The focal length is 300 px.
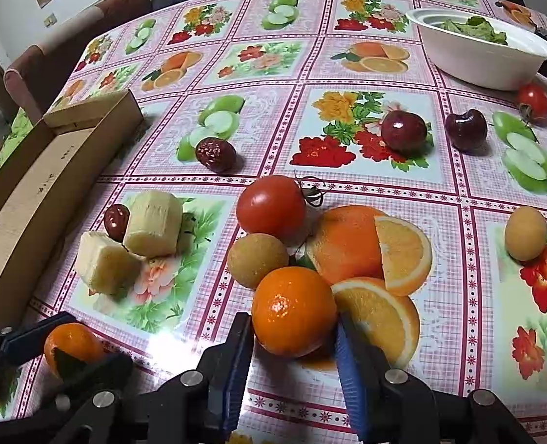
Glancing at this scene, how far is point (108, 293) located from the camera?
0.504ft

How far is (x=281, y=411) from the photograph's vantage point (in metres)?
0.106

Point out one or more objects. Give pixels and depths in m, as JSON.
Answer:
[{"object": "orange", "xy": [294, 311], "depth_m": 0.101}]

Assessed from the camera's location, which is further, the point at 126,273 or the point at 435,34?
the point at 435,34

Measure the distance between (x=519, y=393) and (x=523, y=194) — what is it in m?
0.120

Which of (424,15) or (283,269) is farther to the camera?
(424,15)

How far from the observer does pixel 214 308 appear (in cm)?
14.2

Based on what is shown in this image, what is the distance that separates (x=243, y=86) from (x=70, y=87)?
1.321 ft

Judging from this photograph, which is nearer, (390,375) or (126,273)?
(390,375)

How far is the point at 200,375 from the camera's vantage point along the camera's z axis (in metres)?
0.078

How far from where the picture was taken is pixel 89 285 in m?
0.145

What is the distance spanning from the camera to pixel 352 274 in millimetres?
137

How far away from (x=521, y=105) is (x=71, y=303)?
36.8 cm

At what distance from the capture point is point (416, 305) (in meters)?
0.121

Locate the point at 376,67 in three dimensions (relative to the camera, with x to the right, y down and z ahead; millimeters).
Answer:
(95, -149, 246)

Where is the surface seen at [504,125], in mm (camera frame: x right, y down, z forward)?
(178, -80, 175)

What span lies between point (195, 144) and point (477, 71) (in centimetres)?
24.2

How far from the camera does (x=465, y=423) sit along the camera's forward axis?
0.054m
